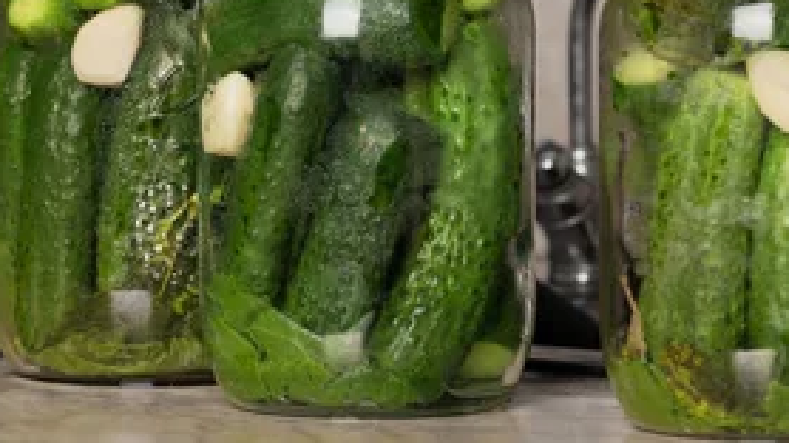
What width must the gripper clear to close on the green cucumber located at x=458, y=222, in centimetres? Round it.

3 centimetres.

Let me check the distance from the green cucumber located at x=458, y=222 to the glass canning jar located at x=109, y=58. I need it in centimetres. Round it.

14 centimetres.

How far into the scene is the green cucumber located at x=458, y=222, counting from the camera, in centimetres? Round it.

129 centimetres.

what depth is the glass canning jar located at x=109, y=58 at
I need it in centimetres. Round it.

136 centimetres.

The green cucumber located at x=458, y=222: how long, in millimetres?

118 millimetres.

